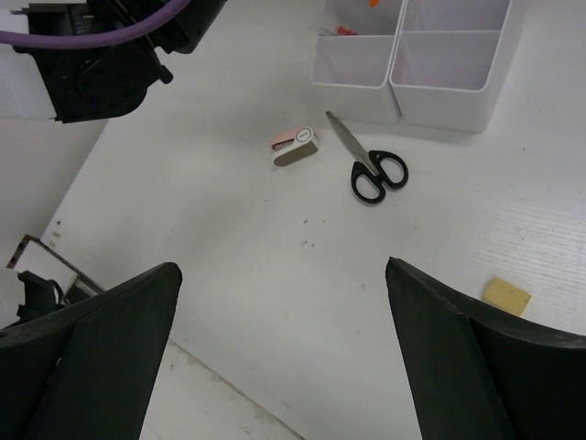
(1) Left or right: where is the scissors at (367, 167) relative to the jaws? Answer in a sentence.
Solution: From the hand's current position, the scissors at (367, 167) is to the right.
(2) how far is the yellow eraser at (501, 293) away from the gripper tips
Answer in a sentence.
Solution: From the end effector fingertips to the yellow eraser at (501, 293) it is 25.1 cm.
(3) How far forward is the scissors at (367, 167), measured from the fingertips along where the gripper points? Answer in a sentence.
Solution: Only counting the approach direction, the scissors at (367, 167) is forward of the fingertip plane by 24.1 cm.
